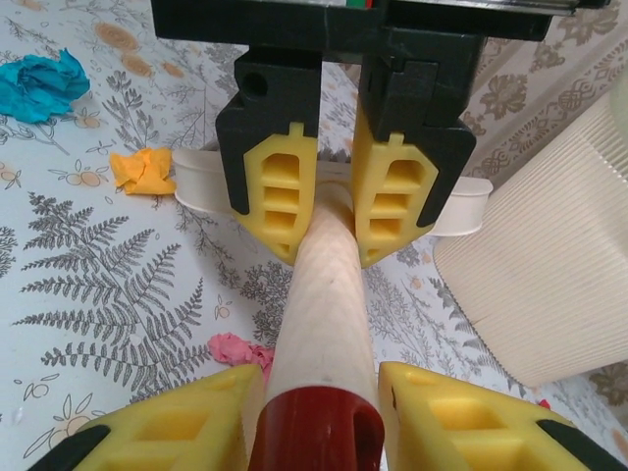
Given the spot at pixel (162, 105) and the spot at pixel (184, 381), the farther one from the lens is the spot at pixel (162, 105).
The estimated distance from the spot at pixel (162, 105) to the spot at pixel (155, 429) is 33 centimeters.
Measured from the camera, the spot at pixel (155, 429) is 7 centimeters away.
Along the camera's viewing axis, the spot at pixel (103, 18) is 37 centimeters out.
